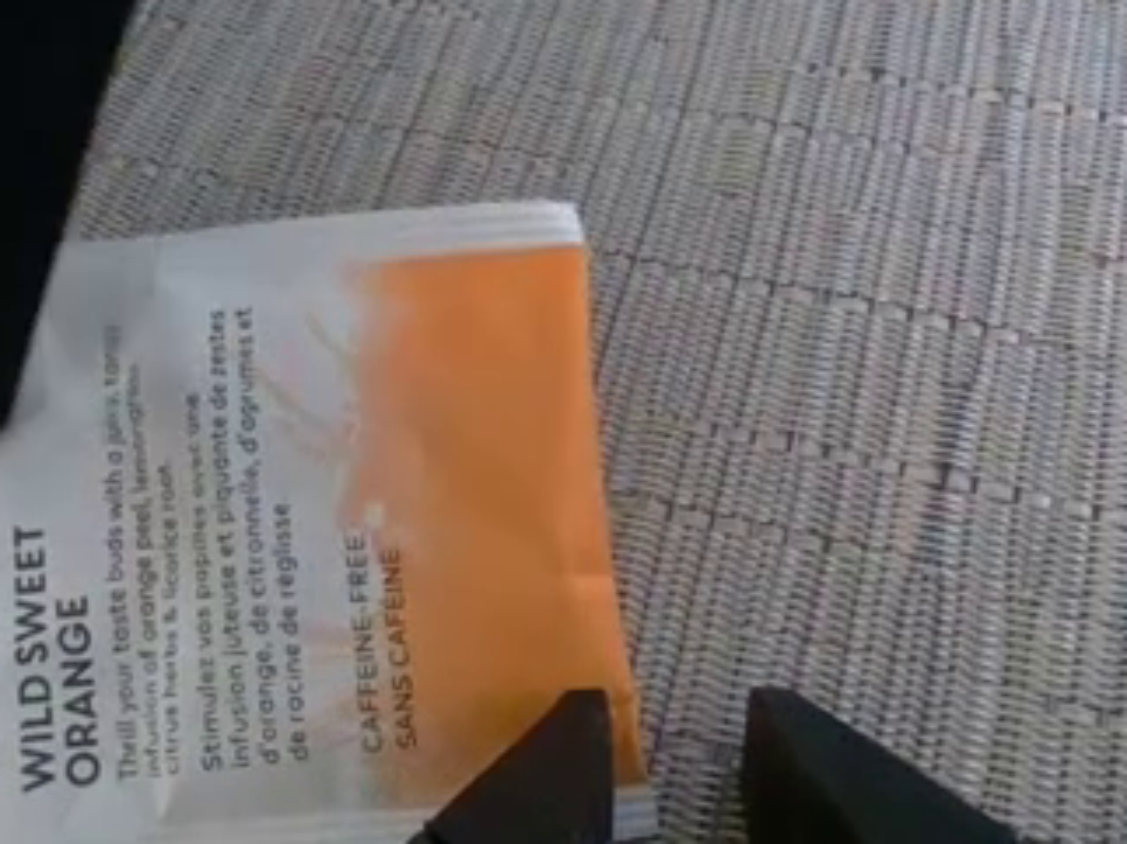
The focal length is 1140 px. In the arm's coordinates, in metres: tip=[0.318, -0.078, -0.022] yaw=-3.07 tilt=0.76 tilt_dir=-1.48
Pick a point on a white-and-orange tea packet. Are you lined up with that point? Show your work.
White-and-orange tea packet: pixel (204, 618)
Going straight down, the gripper lands at: (643, 747)
Offset right in the picture ≈ -0.040 m
Offset up in the picture ≈ 0.009 m
Picture right, in the arm's axes = (cos(yaw), sin(yaw)) = (cos(-3.07), sin(-3.07)) = (-0.997, -0.072)
Picture up, in the arm's axes = (-sin(yaw), cos(yaw)) = (0.072, -0.997)
Move = offset right × picture right + offset up × picture up = -0.040 × (-0.997, -0.072) + 0.009 × (0.072, -0.997) = (0.041, -0.006) m
New position = tip + move = (0.318, -0.078) + (0.041, -0.006) = (0.359, -0.084) m
Distance to move = √(0.041² + (-0.006)²) = 0.041 m
Lined up (within 0.02 m)? 0.041 ≥ 0.02, so no
